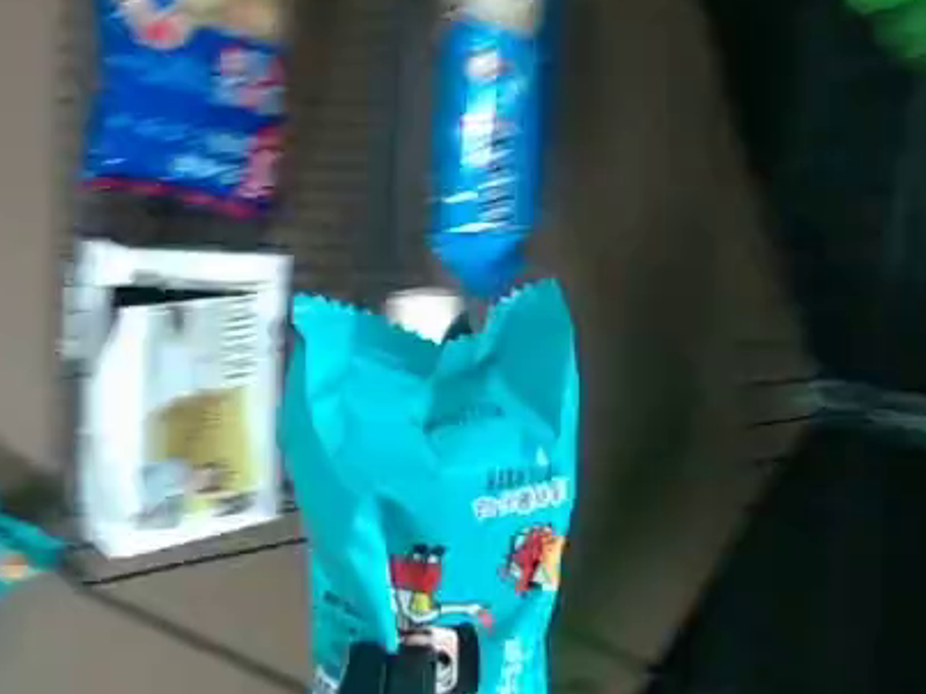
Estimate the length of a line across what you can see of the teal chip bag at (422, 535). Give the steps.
Physical size ≈ 4.3 cm
Endpoints: (311, 535), (564, 535)
Size in pixels = 564 − 311 = 253 px
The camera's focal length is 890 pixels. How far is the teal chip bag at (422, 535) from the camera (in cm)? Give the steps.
Distance from the camera = focal length × physical size / size in pixels = 890 × 4.3 / 253 = 15.1 cm
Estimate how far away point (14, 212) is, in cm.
44.5
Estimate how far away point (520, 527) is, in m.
0.151
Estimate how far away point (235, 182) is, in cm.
47.4
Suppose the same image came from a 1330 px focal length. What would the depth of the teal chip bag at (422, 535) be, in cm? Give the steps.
Distance from the camera = focal length × physical size / size in pixels = 1330 × 4.3 / 253 = 22.6 cm
